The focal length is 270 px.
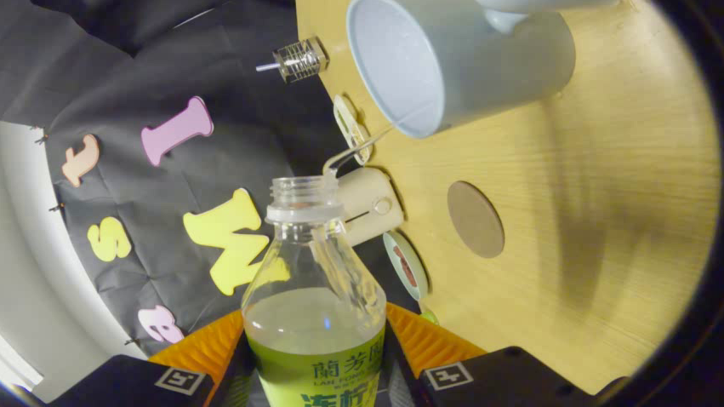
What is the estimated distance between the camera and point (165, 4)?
0.455m

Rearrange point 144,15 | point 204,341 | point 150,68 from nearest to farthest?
point 204,341
point 144,15
point 150,68

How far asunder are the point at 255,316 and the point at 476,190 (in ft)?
0.819

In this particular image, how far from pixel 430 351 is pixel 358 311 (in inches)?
1.44

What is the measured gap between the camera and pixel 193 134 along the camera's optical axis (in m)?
0.741

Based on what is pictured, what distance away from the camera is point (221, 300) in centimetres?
89.5

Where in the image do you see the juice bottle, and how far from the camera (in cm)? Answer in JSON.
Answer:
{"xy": [315, 335], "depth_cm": 9.1}

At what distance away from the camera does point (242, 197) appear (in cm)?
81.5

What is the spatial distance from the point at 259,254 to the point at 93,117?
37.88 inches

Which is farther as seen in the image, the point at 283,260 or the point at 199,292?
the point at 199,292

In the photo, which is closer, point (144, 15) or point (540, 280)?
point (540, 280)

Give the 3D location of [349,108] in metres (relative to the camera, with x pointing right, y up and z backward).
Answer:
(-0.021, 0.212, -0.508)

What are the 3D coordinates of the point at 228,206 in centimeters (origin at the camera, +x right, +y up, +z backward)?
(-43.1, -1.6, -81.7)

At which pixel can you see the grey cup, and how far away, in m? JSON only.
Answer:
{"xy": [447, 59], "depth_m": 0.067}

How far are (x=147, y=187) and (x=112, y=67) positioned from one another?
59.1 cm

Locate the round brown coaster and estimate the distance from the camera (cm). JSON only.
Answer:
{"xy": [475, 219], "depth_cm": 29.6}

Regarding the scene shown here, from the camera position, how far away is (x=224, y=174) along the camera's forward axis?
2.591ft

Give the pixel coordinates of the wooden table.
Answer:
(617, 216)

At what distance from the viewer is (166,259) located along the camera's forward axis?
831mm

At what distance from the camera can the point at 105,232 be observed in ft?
2.508

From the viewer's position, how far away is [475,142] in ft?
0.767
